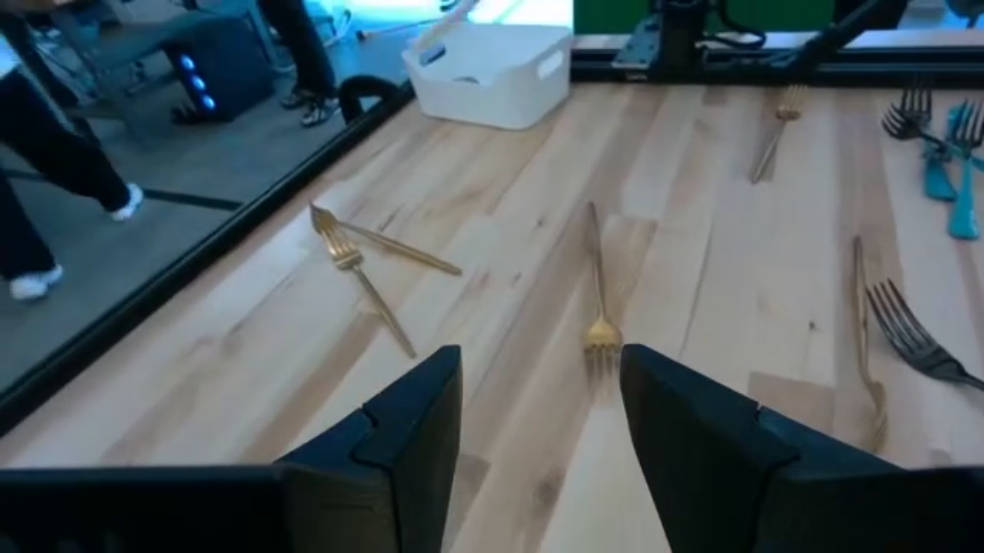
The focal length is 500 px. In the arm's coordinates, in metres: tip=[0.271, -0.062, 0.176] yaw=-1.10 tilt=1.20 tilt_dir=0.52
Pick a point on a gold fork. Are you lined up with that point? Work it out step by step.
Gold fork: at (601, 307)
Going straight down, the gripper lands: below the image
Offset right in the image ≈ 0.046 m
Offset up in the image ≈ 0.200 m
Image right, in the arm's axes = (cos(yaw), sin(yaw)) = (cos(-1.10), sin(-1.10)) = (0.454, -0.891)
Image up, in the arm's axes = (-sin(yaw), cos(yaw)) = (0.891, 0.454)
Move = offset right · image right + offset up · image up = 0.046 · (0.454, -0.891) + 0.200 · (0.891, 0.454) = (0.199, 0.050) m
New position = tip + move = (0.271, -0.062) + (0.199, 0.050) = (0.470, -0.012) m
Length of the move = √(0.199² + 0.050²) = 0.205 m
Lined up (within 0.02 m)? 0.205 ≥ 0.02, so no
